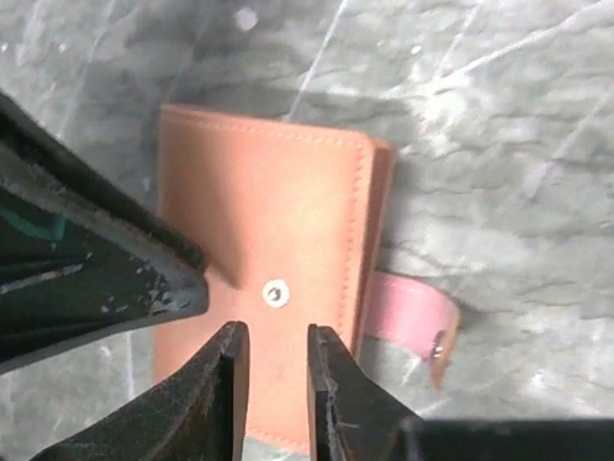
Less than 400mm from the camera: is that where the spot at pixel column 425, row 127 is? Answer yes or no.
Yes
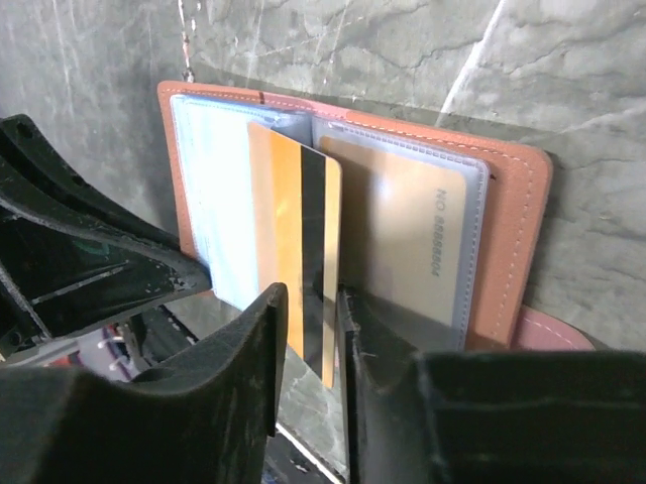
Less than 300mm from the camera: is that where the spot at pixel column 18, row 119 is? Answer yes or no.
Yes
